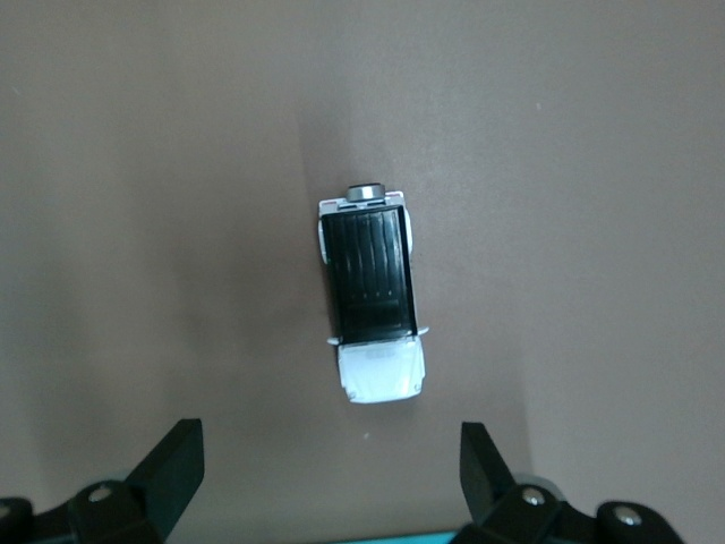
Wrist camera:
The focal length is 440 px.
### Does point 594,268 lie beyond 20 inches of the camera?
No

### How much distance separates the camera from point 479,126? Round it.
Roughly 10 inches from the viewpoint.

### So how far away from us is point 237,37 in this picture? Round it.
Its depth is about 10 inches.

